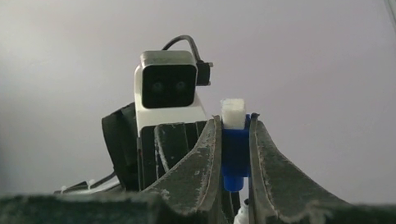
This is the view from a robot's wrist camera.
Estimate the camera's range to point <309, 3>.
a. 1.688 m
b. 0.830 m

b

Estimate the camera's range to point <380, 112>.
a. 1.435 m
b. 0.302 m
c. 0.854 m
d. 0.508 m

c

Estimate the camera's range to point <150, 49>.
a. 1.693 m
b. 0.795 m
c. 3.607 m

b

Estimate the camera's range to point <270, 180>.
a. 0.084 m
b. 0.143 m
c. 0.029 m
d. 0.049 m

a

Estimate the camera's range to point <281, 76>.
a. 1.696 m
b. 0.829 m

b

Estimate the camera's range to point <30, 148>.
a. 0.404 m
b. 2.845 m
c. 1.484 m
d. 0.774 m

d

